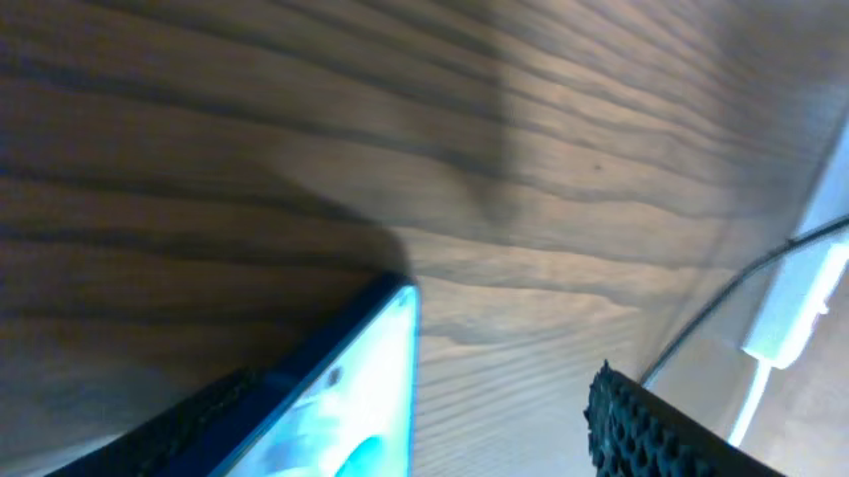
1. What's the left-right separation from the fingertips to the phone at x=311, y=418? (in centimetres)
Laterally, the phone at x=311, y=418 lies away from the gripper tips by 2 centimetres left.
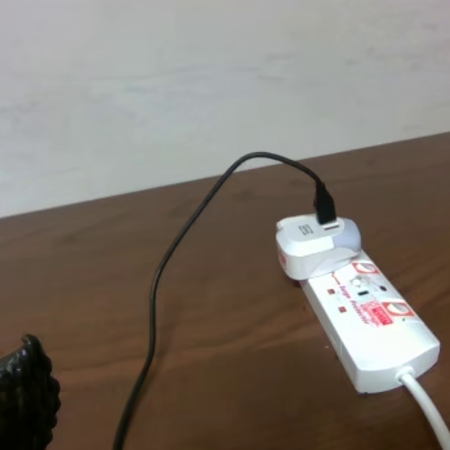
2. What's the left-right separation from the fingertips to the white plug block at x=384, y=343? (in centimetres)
Laterally, the white plug block at x=384, y=343 lies away from the gripper tips by 9 centimetres right.
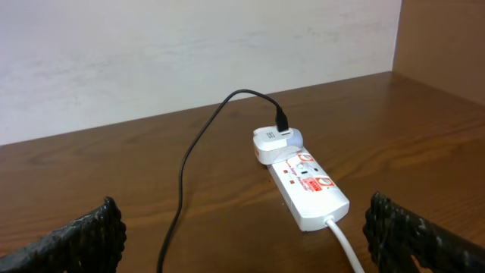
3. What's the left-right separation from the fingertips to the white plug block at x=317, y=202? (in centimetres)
Laterally, the white plug block at x=317, y=202 lies away from the gripper tips by 9 centimetres right.
